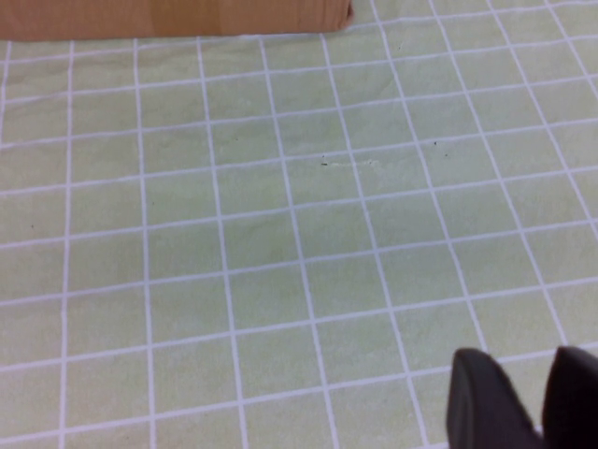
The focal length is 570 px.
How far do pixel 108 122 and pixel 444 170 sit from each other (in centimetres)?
24.0

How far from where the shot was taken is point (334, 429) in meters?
0.31

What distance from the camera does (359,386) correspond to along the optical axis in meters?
0.32

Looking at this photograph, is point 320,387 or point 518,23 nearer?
point 320,387

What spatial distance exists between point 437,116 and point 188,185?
0.19 m

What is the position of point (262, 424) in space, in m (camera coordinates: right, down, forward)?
(-0.019, 0.103, 0.313)

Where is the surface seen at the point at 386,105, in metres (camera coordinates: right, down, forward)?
(0.066, -0.098, 0.422)

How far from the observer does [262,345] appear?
0.33 meters

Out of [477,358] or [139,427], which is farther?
[139,427]

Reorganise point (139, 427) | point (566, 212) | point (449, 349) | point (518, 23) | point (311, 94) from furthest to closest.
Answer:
point (518, 23)
point (311, 94)
point (566, 212)
point (449, 349)
point (139, 427)

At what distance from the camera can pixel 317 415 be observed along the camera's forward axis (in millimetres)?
315

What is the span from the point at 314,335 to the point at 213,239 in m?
0.09

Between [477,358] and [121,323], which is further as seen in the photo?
[121,323]

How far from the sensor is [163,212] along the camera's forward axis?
0.37m

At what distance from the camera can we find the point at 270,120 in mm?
412

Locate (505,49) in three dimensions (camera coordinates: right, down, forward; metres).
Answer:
(0.165, -0.149, 0.452)

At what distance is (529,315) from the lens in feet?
1.14

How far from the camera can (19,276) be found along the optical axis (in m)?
0.35

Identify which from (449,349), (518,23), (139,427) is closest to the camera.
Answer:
(139,427)

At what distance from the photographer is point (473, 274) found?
358 mm

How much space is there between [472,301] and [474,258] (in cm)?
3.0

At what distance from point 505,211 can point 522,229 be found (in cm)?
1.6

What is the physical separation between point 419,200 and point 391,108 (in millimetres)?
81
